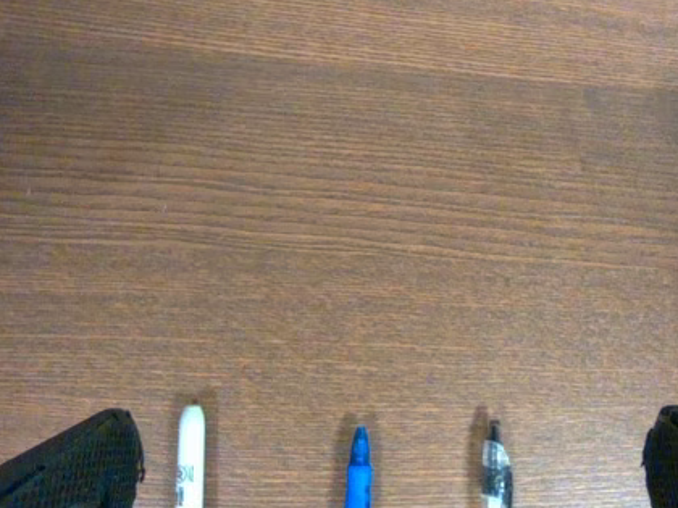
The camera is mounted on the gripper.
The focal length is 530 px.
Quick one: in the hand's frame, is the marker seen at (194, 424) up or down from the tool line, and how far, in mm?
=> For the arm to point straight at the marker seen at (194, 424), its up/down shift in the gripper's frame is 99mm down.
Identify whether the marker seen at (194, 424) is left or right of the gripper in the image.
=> Pretty sure it's left.
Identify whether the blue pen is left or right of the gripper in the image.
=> Pretty sure it's left.
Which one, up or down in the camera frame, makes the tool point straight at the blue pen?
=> It has to go down to point at the blue pen.
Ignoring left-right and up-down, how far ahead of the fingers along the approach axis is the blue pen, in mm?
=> Estimated 94mm.
